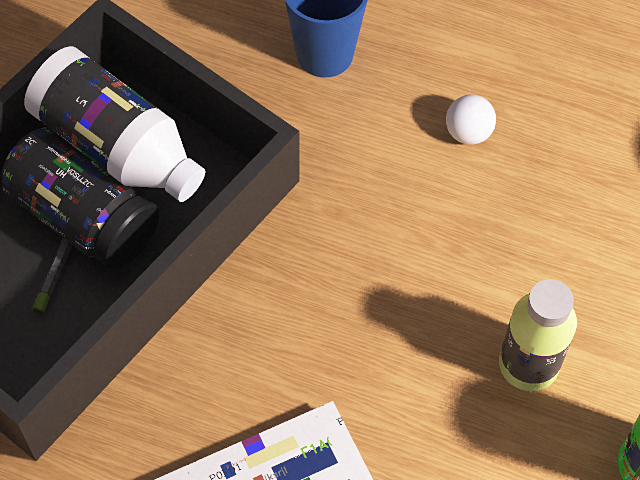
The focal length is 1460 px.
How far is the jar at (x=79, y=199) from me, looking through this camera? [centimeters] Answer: 107.5 centimetres
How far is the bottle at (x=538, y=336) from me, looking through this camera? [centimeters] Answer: 100.4 centimetres
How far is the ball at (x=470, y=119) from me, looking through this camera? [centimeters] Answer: 114.5 centimetres
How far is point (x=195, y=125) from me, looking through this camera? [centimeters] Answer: 117.9 centimetres
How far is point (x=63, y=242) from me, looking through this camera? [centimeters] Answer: 111.8 centimetres
